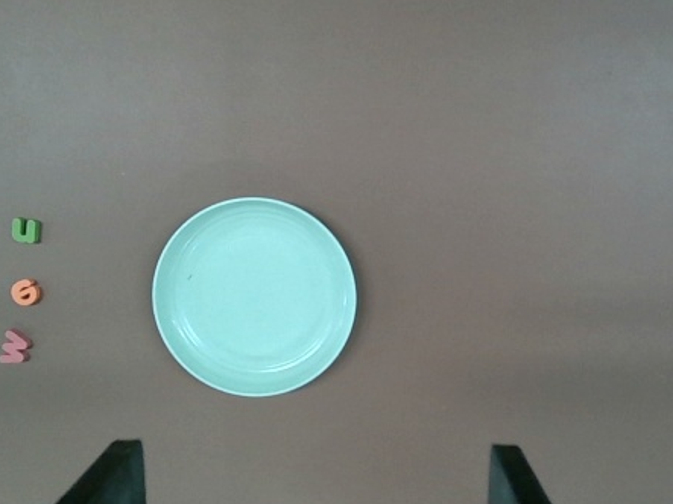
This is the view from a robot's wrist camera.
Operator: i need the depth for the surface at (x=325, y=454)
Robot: 62.4 cm
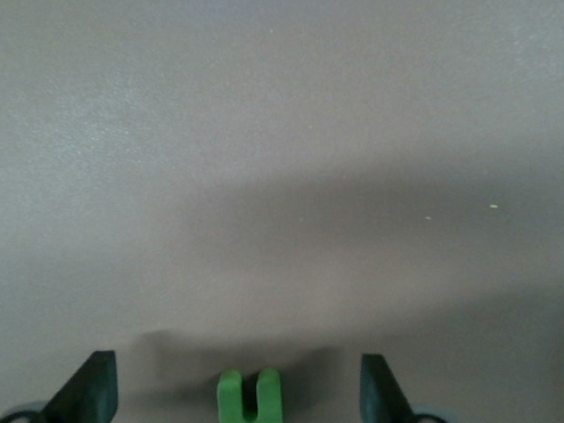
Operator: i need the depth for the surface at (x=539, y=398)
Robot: 16.6 cm
